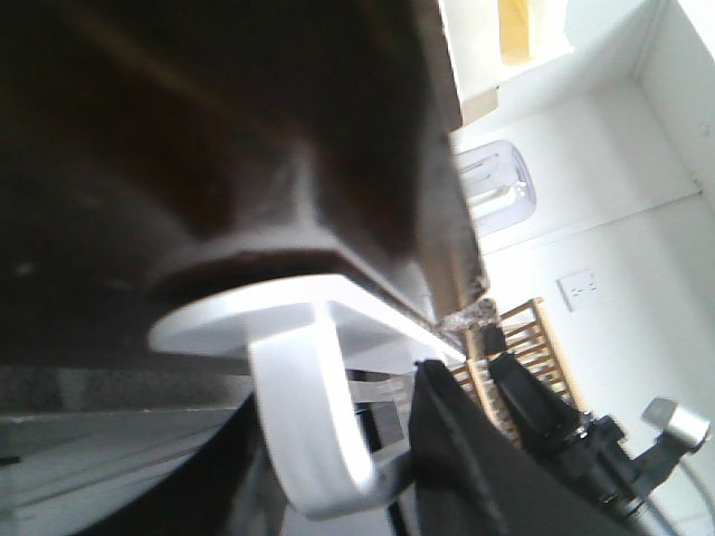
how far away is the point at <402, 220> from the camera in this shot
Answer in inches.
Answer: 3.0 inches
How much farther off is the point at <422, 242> than the point at <118, 247> in inches?
Answer: 1.1 inches
Work out how far the point at <313, 91> is from the camera's viewpoint. Answer in inches.
Answer: 1.8 inches
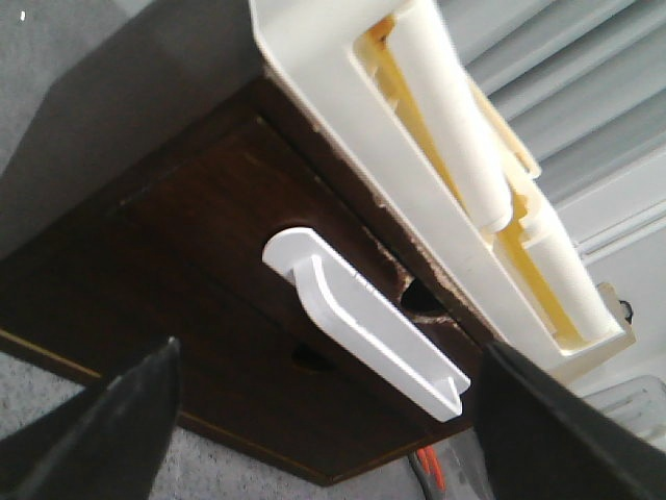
how far away is the point at <307, 138> from the camera in this shot
Answer in inches.
Answer: 8.4 inches
Work out how far the point at <449, 70> is from the camera's viewpoint. Answer in inches.
Answer: 8.8 inches
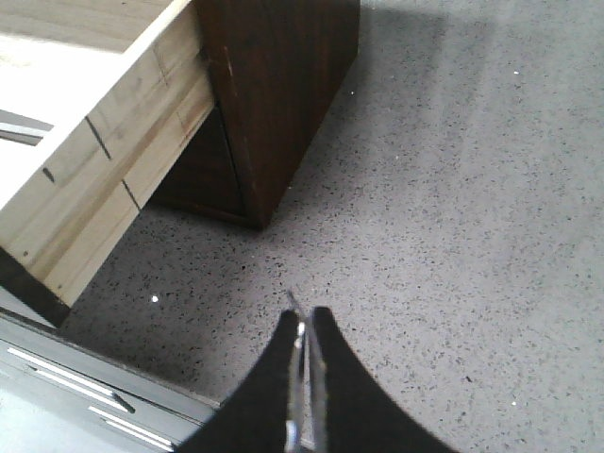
how far away is the point at <266, 57> from the camera in this shot
Answer in inches.
Answer: 10.8 inches
Work out how far the point at <331, 360> is from the camera's viewpoint. Answer in inches.
Answer: 3.4 inches
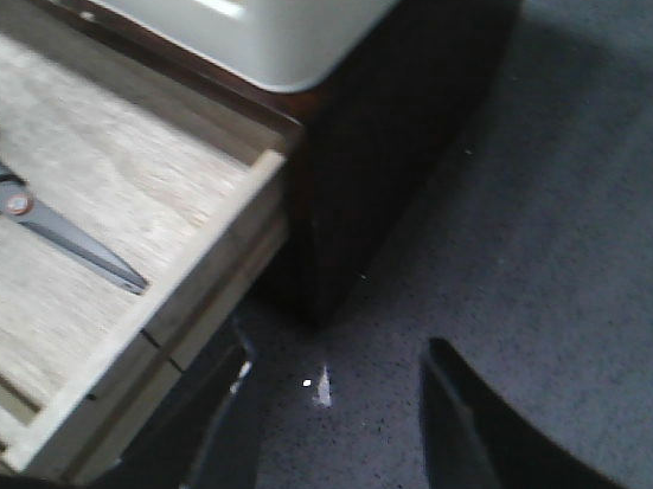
how far away is the point at <485, 130> from the camera in this shot
Answer in inches.
Answer: 17.8 inches
Work out how far the point at <555, 456> is from the camera's viewpoint. Answer in inches.
Answer: 2.9 inches
